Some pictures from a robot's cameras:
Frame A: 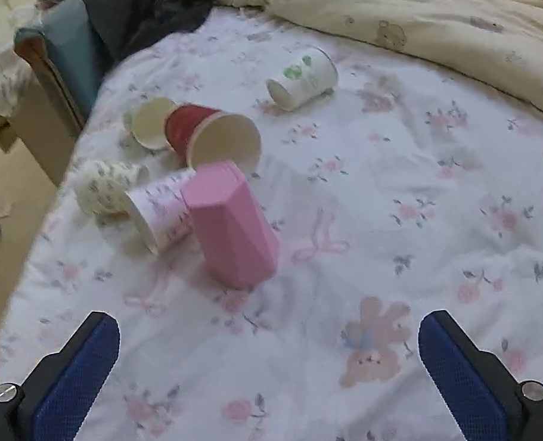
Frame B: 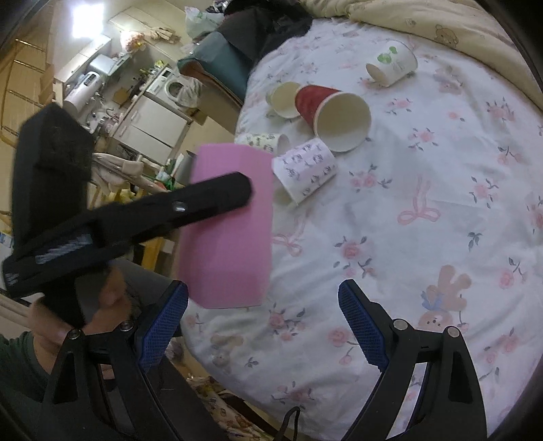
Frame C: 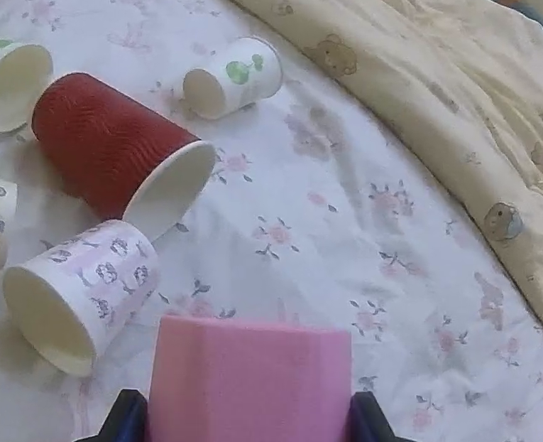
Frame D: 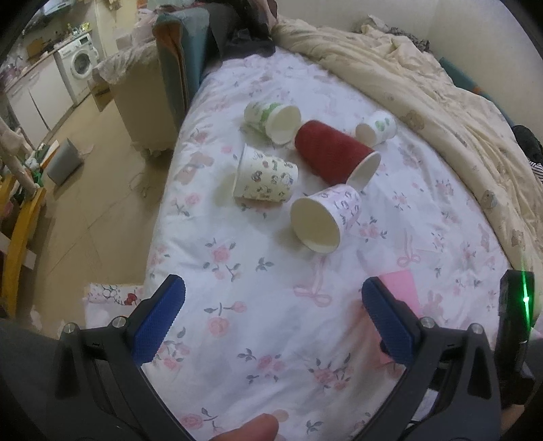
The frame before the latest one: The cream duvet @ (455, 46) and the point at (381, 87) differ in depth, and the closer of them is the point at (381, 87).
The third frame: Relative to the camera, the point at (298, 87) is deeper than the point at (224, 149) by 108 millimetres.
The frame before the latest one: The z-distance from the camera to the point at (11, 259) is 242 millimetres.
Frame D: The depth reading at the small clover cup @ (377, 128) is 339 millimetres.
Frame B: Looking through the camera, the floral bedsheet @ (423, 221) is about 171 millimetres away.
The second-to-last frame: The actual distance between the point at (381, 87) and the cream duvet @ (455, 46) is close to 353 millimetres.
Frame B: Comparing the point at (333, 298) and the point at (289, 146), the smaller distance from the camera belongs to the point at (333, 298).
